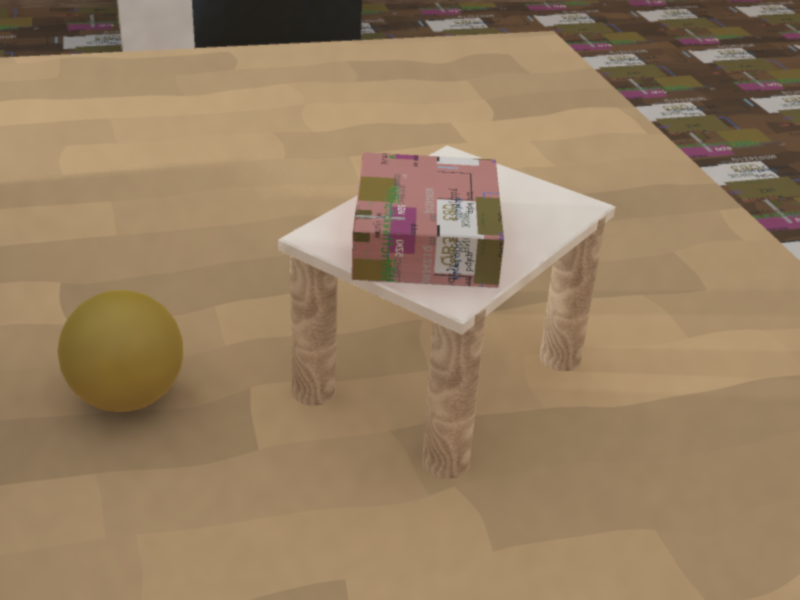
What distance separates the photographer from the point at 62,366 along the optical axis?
57.3cm

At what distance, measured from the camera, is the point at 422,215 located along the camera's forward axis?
0.529m

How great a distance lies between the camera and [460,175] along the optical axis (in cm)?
56.7

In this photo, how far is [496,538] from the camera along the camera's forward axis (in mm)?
533

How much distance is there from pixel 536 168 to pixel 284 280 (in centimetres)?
26.3

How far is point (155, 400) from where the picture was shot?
1.934 ft

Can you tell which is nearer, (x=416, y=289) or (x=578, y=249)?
(x=416, y=289)

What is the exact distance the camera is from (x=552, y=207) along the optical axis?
0.603 metres

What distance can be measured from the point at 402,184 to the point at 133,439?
0.200 meters

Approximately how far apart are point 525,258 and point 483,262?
0.136 feet

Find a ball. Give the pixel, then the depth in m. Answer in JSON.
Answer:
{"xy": [120, 350], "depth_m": 0.559}

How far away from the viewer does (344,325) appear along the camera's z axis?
68.0 centimetres

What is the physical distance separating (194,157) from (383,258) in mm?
389

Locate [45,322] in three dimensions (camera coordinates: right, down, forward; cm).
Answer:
(-21.9, 1.4, 66.7)

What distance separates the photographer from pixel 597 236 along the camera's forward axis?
60.2cm

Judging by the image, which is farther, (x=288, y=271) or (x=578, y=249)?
(x=288, y=271)

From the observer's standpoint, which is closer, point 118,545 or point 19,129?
point 118,545

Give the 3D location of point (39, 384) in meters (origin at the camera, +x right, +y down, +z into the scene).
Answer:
(-0.206, 0.048, 0.617)
